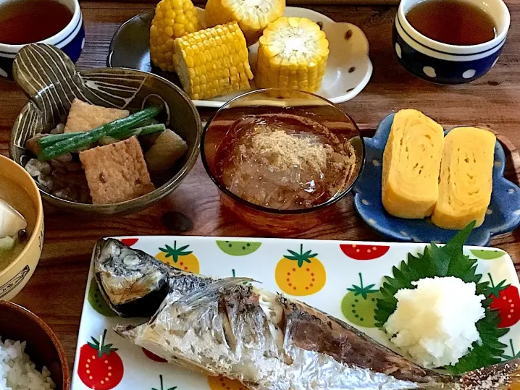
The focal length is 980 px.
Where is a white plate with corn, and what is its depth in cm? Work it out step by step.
Pixel: (243, 43)
Opposite edges: (115, 34), (367, 53)
Span in the image = √((367 − 115)² + (53 − 34)²) = 253 px
True span ≈ 17.2 cm
Depth = focal length × true span ÷ span in the image = 980 × 17.2 ÷ 253 = 66.6 cm
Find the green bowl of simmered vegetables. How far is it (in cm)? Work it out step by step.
Pixel: (101, 133)
Opposite edges: (13, 75), (191, 168)
Span in the image = √((191 − 13)² + (168 − 75)²) = 201 px
True span ≈ 12.5 cm
Depth = focal length × true span ÷ span in the image = 980 × 12.5 ÷ 201 = 60.9 cm
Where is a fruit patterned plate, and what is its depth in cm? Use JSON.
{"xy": [323, 286], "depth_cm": 57.8}
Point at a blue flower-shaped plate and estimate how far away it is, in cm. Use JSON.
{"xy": [424, 228], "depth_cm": 60.0}
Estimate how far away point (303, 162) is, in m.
0.603
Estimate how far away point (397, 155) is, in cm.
60.9
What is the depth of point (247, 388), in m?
0.536
